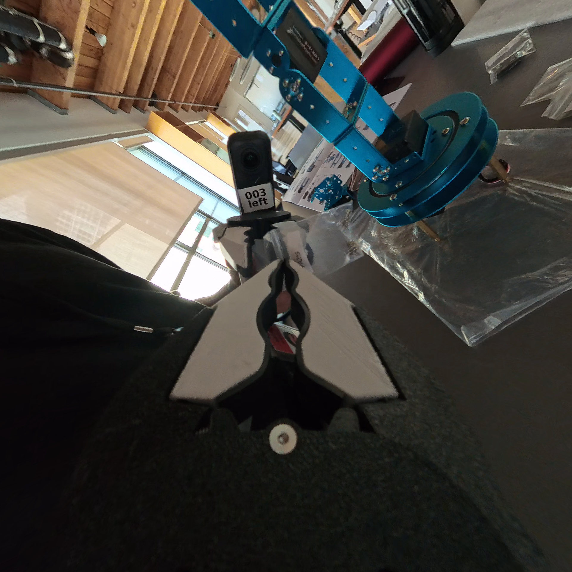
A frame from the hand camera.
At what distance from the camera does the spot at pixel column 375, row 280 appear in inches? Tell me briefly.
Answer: Around 11.9 inches.
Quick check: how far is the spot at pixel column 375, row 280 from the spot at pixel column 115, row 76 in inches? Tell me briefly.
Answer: Just about 202.8 inches.
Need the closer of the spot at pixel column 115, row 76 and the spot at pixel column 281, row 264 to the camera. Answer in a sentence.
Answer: The spot at pixel column 281, row 264 is nearer.
